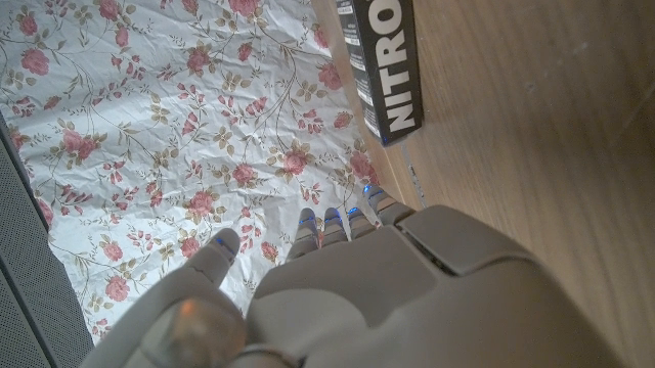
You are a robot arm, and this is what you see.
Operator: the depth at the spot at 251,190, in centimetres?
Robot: around 53.1 centimetres
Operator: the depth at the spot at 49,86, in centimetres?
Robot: around 57.4 centimetres
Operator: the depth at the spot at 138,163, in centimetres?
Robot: around 55.5 centimetres
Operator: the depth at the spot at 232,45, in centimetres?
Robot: around 54.4 centimetres
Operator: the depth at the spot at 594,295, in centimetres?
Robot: around 10.9 centimetres
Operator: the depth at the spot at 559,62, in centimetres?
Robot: around 8.6 centimetres
